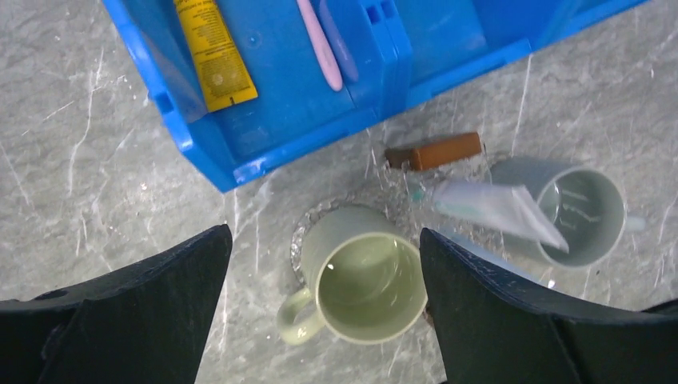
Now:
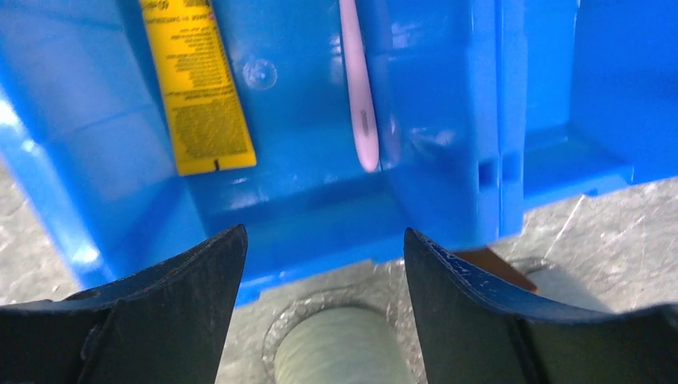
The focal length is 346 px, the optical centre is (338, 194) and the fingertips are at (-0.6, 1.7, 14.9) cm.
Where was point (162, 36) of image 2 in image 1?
[188, 17]
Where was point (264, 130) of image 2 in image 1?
[260, 73]
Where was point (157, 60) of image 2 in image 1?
[187, 33]
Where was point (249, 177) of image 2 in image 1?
[255, 109]
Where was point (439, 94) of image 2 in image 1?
out of view
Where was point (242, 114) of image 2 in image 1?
[243, 63]
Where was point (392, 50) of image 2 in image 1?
out of view
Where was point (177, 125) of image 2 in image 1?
[203, 74]
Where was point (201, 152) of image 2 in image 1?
[220, 92]
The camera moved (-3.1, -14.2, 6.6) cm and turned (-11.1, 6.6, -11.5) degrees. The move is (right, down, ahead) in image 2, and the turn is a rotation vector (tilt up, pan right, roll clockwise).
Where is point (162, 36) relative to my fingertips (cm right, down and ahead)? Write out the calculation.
In image 1: (188, 17)
Lens distortion: small
With the camera's turn undone = (188, 17) rotated by (11.1, -6.6, 11.5) degrees = (166, -131)
Disparity in y = -131 - 36 = -167 px
Pixels from centre = -131 - 194 = -325 px
Depth = (focal length * move down - pixels from centre * move ahead) / disparity = (346 * (-14.2) - (-325) * 6.6) / (-167) = (-4913.2 - (-2145)) / (-167) = -2768.2 / (-167) = 16.6 cm
Right of the camera = (x - centre x) * depth / focal length = (162 - 338) * 16.6 / 346 = -8.4 cm
Down from the camera = (y - centre y) * depth / focal length = (36 - 194) * 16.6 / 346 = -7.6 cm
Offset = (right, down, depth) - fingertips = (-8.4, -7.6, 16.6) - (-0.6, 1.7, 14.9) = (-7.8, -9.3, 1.7) cm
Would closing now pinch that exact spot? no
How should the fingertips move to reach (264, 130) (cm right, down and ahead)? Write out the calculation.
In image 1: (260, 73)
Lens distortion: small
With the camera's turn undone = (260, 73) rotated by (11.1, -6.6, 11.5) degrees = (244, -34)
Disparity in y = -34 - 130 = -164 px
Pixels from centre = -34 - 194 = -228 px
Depth = (focal length * move down - pixels from centre * move ahead) / disparity = (346 * (-14.2) - (-228) * 6.6) / (-164) = (-4913.2 - (-1504.8)) / (-164) = -3408.4 / (-164) = 20.8 cm
Right of the camera = (x - centre x) * depth / focal length = (264 - 338) * 20.8 / 346 = -4.4 cm
Down from the camera = (y - centre y) * depth / focal length = (130 - 194) * 20.8 / 346 = -3.8 cm
Offset = (right, down, depth) - fingertips = (-4.4, -3.8, 20.8) - (-0.6, 1.7, 14.9) = (-3.8, -5.5, 5.9) cm
Would closing now pinch that exact spot? no
